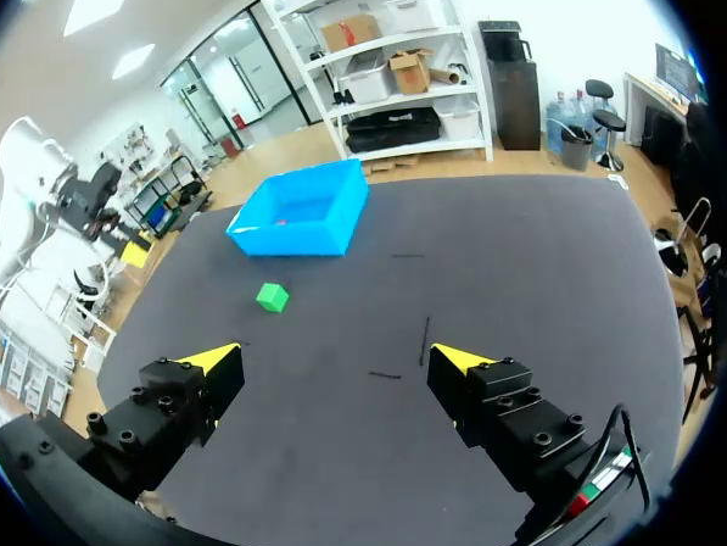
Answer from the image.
Query: Say how far the surface at (283, 296) is from the surface at (465, 68).
Result: roughly 189.7 cm
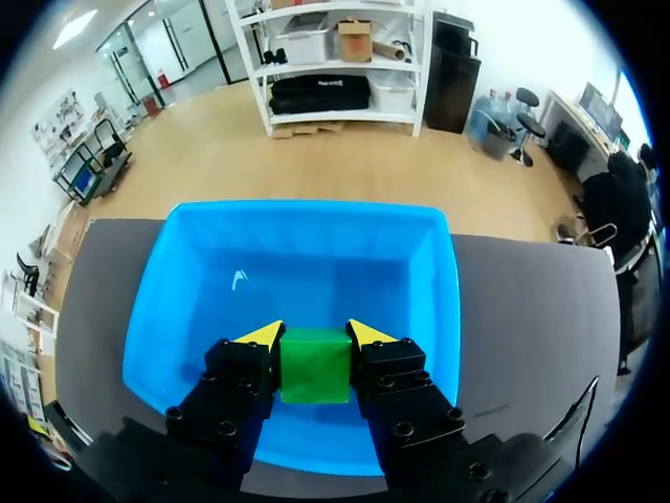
Query: Say how far the surface at (277, 86) is from the surface at (505, 284).
Result: roughly 172.5 cm
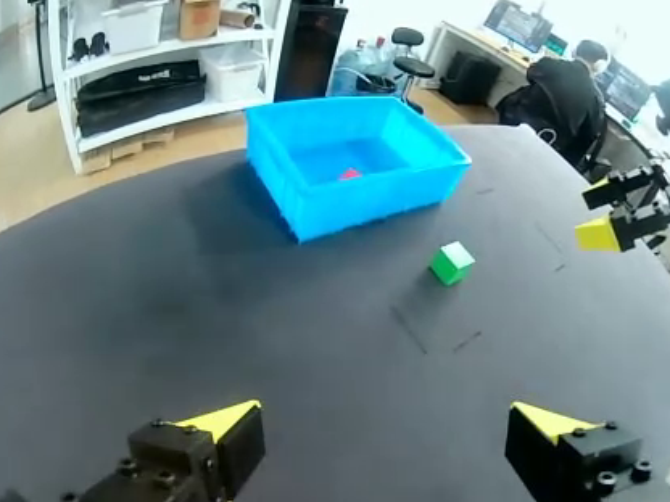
Query: Say how far the surface at (110, 153) is from the surface at (551, 399).
Result: roughly 191.0 cm
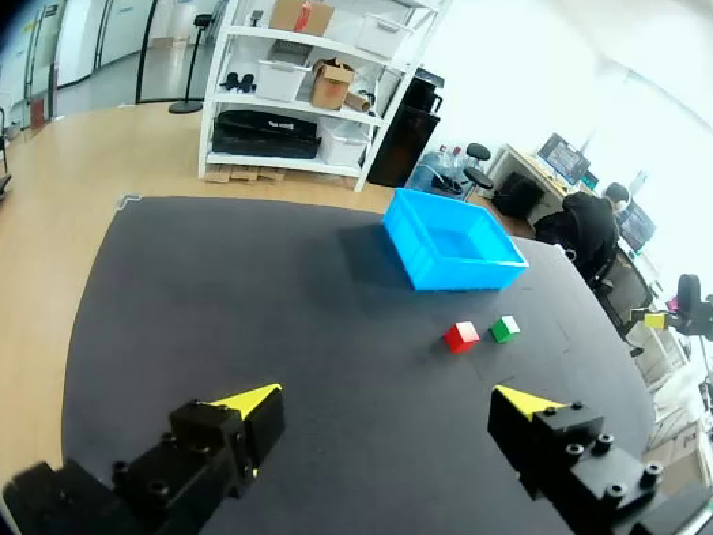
Query: Say how far the surface at (324, 259) is from the surface at (359, 53).
Result: roughly 152.2 cm
